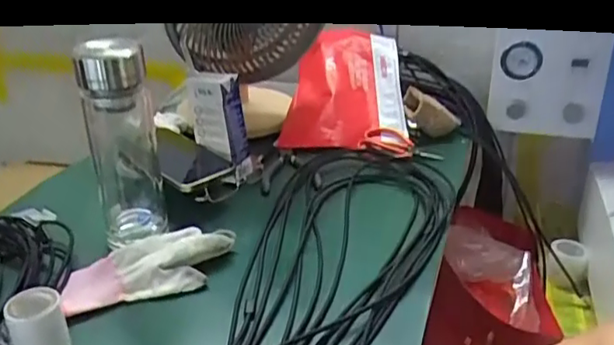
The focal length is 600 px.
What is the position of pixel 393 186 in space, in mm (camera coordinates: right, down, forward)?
(105, 17, 725)

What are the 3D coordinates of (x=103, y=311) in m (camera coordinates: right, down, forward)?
(-0.180, 0.123, 0.528)

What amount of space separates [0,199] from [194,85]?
1185 millimetres

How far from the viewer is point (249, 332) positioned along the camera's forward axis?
0.502m

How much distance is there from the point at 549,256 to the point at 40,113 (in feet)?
4.305

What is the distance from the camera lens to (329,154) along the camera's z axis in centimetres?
81.9

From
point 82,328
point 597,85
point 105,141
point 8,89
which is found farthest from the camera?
point 8,89

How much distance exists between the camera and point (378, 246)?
2.289ft

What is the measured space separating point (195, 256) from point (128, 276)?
6.4 centimetres

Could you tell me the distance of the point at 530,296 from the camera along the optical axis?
0.830 metres

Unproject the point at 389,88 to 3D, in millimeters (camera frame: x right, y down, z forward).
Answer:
(126, -127, 908)

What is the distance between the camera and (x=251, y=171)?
2.530 ft

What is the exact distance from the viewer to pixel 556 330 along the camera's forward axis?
2.512 feet

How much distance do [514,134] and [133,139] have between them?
0.614 meters

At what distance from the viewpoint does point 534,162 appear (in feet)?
3.342

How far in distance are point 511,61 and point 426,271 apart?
0.454 metres

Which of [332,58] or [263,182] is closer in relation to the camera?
[263,182]

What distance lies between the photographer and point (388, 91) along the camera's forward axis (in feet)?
2.978

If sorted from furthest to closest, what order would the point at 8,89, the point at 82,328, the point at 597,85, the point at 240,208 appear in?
the point at 8,89 > the point at 597,85 > the point at 240,208 > the point at 82,328

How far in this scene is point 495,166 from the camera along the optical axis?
0.949m

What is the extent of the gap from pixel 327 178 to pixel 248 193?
100mm

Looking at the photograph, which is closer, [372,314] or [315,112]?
[372,314]

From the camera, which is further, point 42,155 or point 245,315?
point 42,155
